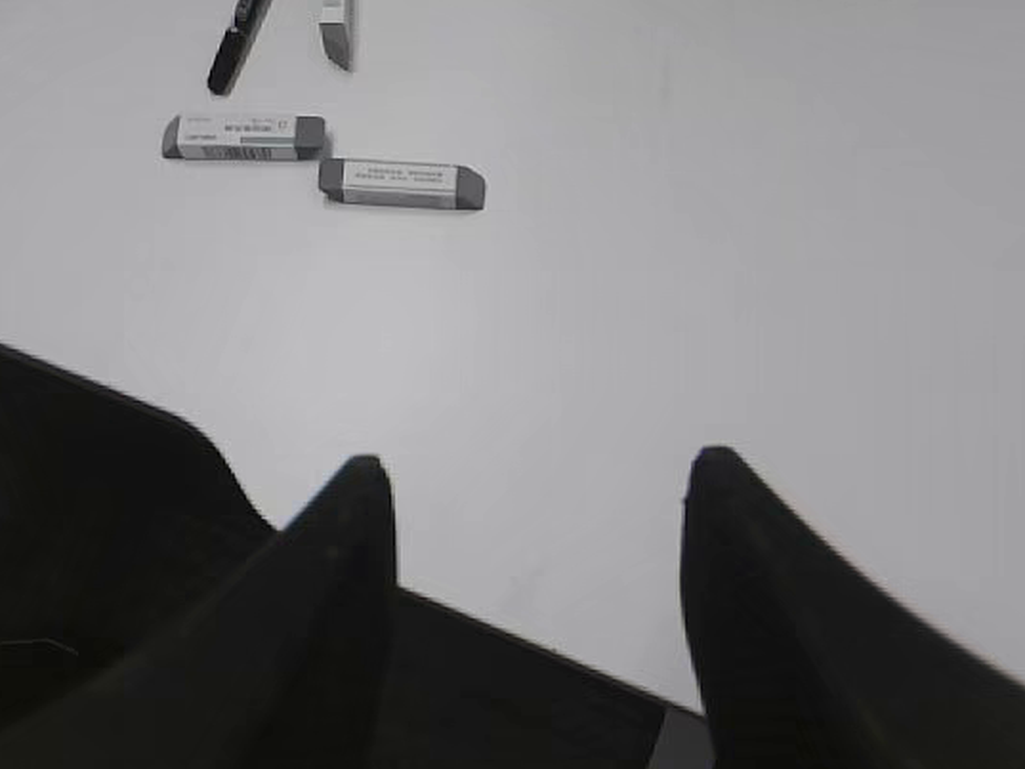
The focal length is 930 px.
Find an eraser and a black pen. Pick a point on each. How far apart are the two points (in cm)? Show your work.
Eraser: pixel (375, 182), depth ≈ 36.4 cm
Black pen: pixel (249, 20), depth ≈ 39.8 cm
Gap in the image plane ≈ 9.4 cm
Depth gap = 39.8 − 36.4 = 3.4 cm
Distance = √(gap in the image plane² + depth gap²) = √(9.4² + 3.4²) = 10.0 cm
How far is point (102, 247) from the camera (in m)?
0.356
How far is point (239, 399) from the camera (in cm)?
33.4
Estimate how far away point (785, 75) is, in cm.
41.2
